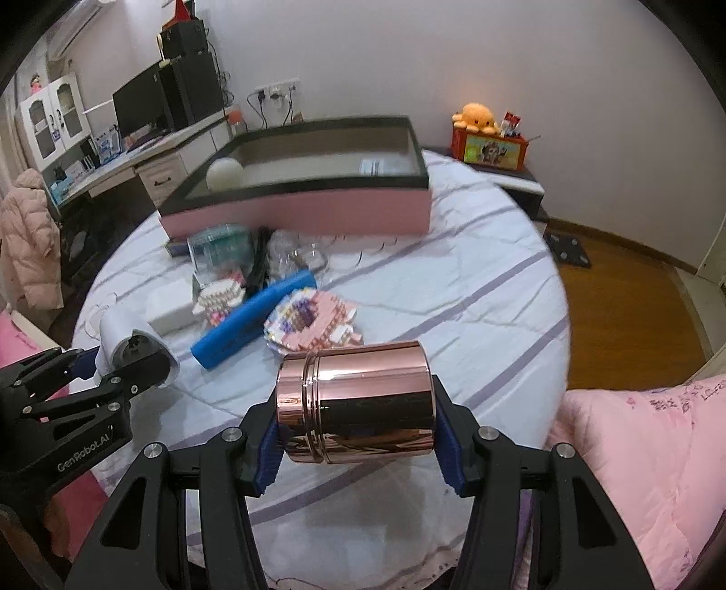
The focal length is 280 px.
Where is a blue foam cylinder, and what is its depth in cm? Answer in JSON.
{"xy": [252, 320], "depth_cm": 18.0}
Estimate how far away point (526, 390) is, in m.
0.144
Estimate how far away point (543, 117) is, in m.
0.896
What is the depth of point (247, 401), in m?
0.156
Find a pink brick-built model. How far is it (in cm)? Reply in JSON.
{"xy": [313, 322], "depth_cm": 16.6}
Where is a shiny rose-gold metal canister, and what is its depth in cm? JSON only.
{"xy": [356, 404], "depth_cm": 8.7}
